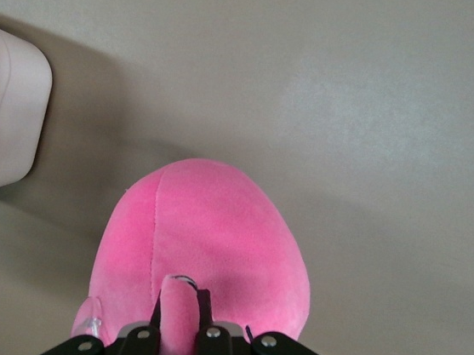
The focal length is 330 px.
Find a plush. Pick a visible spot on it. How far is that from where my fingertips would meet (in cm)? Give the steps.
Where the fingertips would meet: at (185, 306), depth ≈ 16.4 cm
Plush: at (197, 220), depth ≈ 18.8 cm
Forward = object depth - fingertip depth = 18.8 - 16.4 = 2.4 cm
Right of the fingertips ≈ 0.5 cm
Down from the fingertips ≈ -4.1 cm
Straight-line distance = √(forward² + right² + down²) = √(2.4² + 0.5² + (-4.1)²) = 4.8 cm
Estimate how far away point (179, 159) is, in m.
0.430
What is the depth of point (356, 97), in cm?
37.3
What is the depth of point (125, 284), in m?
0.171
